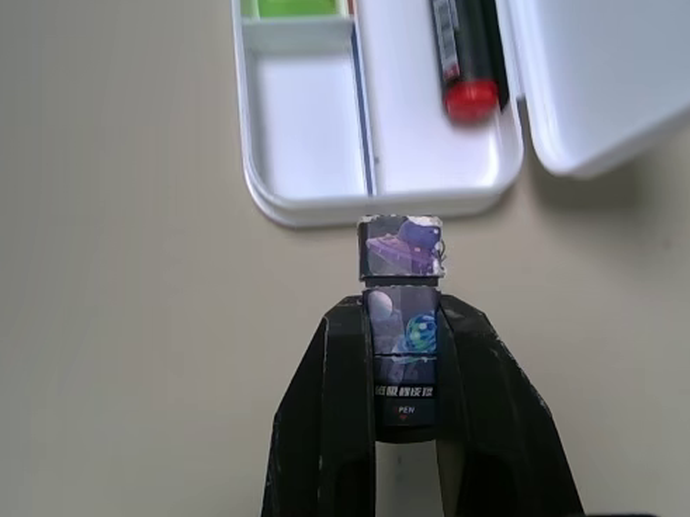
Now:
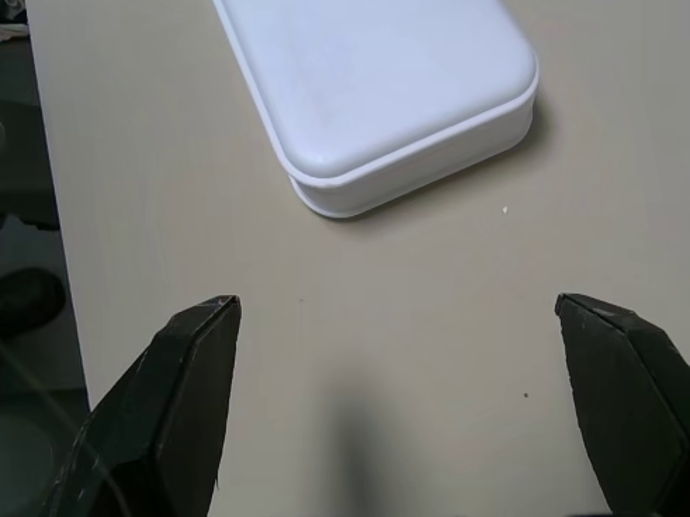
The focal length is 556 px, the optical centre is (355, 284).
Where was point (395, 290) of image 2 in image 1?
[314, 319]
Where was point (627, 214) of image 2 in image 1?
[551, 318]
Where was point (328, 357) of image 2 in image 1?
[226, 367]
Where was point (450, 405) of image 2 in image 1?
hidden
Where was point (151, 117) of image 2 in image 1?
[110, 25]
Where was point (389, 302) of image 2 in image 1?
[304, 331]
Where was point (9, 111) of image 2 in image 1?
out of view
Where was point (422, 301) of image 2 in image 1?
hidden
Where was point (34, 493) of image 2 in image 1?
out of view
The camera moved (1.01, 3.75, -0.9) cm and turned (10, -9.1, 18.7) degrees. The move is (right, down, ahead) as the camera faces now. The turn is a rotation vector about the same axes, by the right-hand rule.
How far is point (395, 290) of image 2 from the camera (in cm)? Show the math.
Same point in image 1: (314, 319)
Lens distortion: small
Corrected for the turn = (314, 319) rotated by (-10, 9.1, -18.7) degrees = (431, 414)
Parallax in y = 414 - 290 = 124 px
Pixels from centre = 414 - 284 = 130 px
Depth = (focal length * move down - pixels from centre * move ahead) / parallax = (556 * 3.75 - 130 * (-0.9)) / 124 = (2085 - (-117)) / 124 = 2202 / 124 = 17.8 cm
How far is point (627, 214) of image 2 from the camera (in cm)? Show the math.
Same point in image 1: (551, 318)
Lens distortion: small
Corrected for the turn = (551, 318) rotated by (-10, 9.1, -18.7) degrees = (677, 335)
Parallax in y = 335 - 214 = 121 px
Pixels from centre = 335 - 284 = 51 px
Depth = (focal length * move down - pixels from centre * move ahead) / parallax = (556 * 3.75 - 51 * (-0.9)) / 121 = (2085 - (-45.9)) / 121 = 2130.9 / 121 = 17.6 cm
